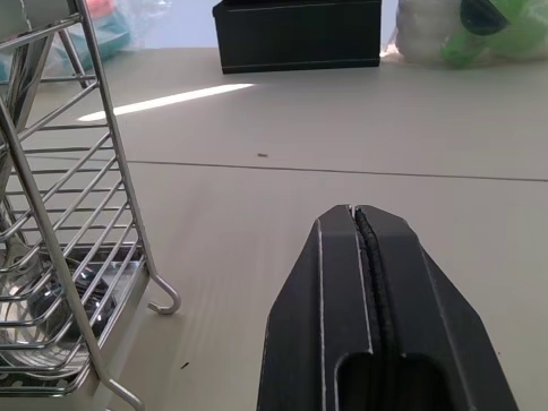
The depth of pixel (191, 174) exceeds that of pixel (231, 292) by 10 centimetres.
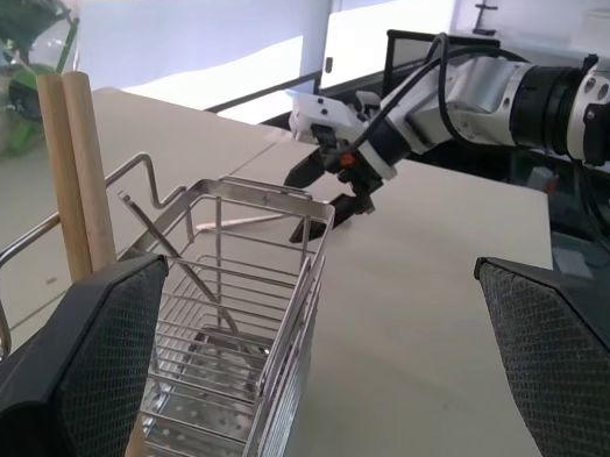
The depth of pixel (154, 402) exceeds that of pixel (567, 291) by 20 centimetres.
